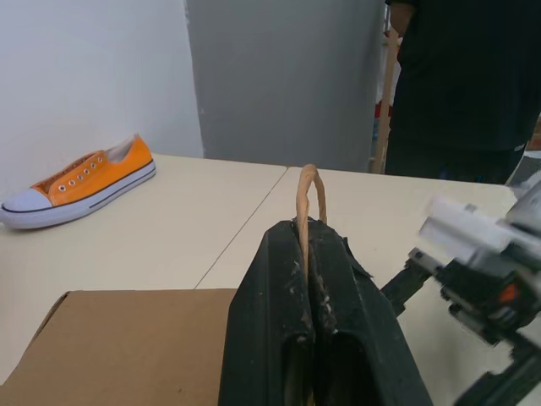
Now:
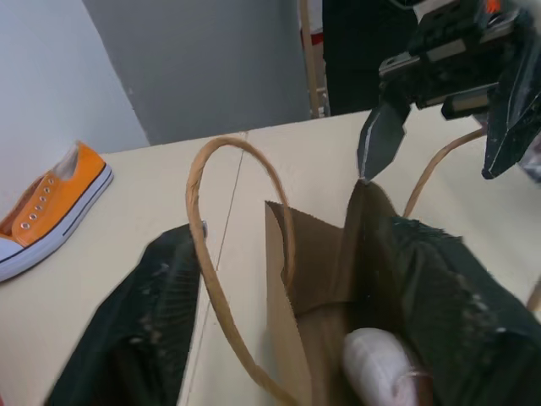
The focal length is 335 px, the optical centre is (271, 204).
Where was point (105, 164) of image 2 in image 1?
[151, 160]
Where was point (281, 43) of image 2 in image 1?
[352, 103]
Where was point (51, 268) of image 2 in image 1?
[67, 232]
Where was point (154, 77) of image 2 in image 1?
[227, 103]
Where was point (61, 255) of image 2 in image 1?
[80, 224]
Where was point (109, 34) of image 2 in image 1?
[200, 57]
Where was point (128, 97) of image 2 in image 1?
[198, 114]
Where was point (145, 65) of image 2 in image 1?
[223, 91]
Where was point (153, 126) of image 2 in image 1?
[212, 145]
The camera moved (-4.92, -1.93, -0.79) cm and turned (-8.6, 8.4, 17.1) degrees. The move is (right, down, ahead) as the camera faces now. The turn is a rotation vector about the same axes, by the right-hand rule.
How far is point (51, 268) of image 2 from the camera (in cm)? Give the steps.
Same point in image 1: (67, 232)
Lens distortion: small
With the camera's turn undone = (67, 232) rotated by (8.6, -8.4, -17.1) degrees = (9, 254)
Shift in x = 9 − 51 = -42 px
Pixels from centre = 9 − 271 = -262 px
Depth = (focal length × move right − pixels from centre × move ahead) / shift = (335 × (-4.92) − (-262) × (-0.79)) / (-42) = (-1648.2 − 206.98) / (-42) = -1855.18 / (-42) = 44.2 cm
